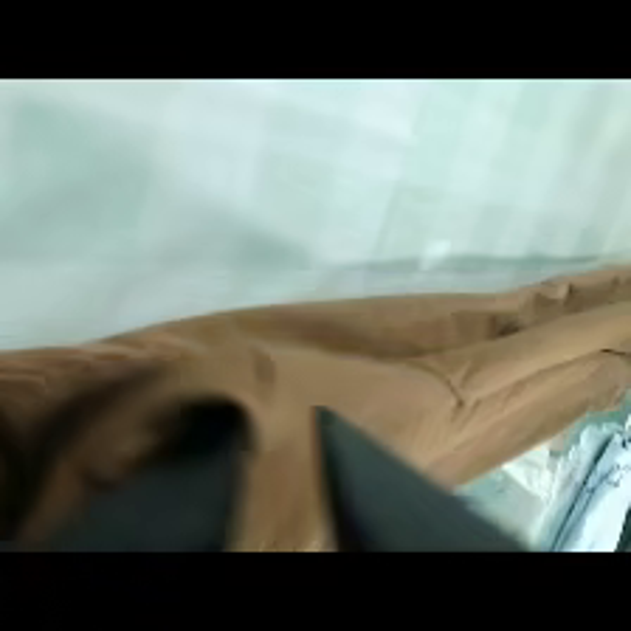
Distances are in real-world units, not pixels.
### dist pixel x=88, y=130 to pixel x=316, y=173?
8.8 centimeters

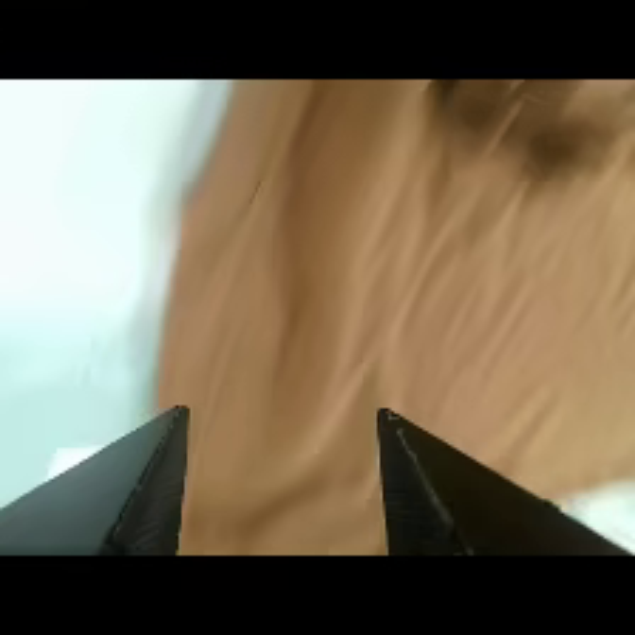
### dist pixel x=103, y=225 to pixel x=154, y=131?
3.5 centimeters

